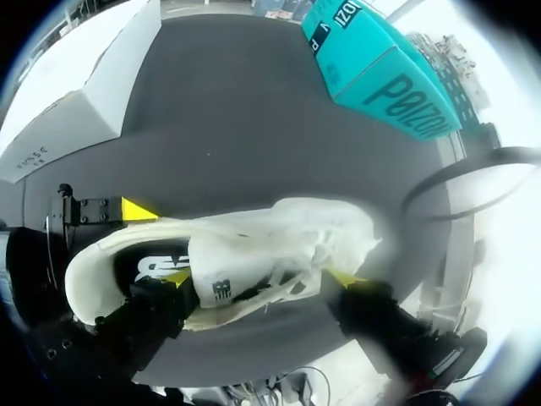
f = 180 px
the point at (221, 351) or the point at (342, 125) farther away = The point at (342, 125).
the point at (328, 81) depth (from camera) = 24 cm.
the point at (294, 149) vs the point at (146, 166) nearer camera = The point at (146, 166).
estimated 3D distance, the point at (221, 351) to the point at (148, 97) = 35 cm.
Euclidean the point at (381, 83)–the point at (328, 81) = 10 cm.
